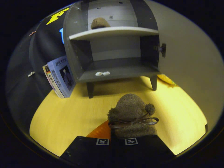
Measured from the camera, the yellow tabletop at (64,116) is 28.8 centimetres away.
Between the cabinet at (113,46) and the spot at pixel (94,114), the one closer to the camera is the spot at pixel (94,114).
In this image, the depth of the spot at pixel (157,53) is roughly 27.3 centimetres.
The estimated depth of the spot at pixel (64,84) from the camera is 38.5 centimetres.
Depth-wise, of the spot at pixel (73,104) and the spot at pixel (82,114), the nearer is the spot at pixel (82,114).
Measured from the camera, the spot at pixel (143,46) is 40.8 centimetres away.
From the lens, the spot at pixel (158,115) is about 23.1 centimetres away.
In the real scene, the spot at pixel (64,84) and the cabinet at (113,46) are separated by 42.7 centimetres, point to point.
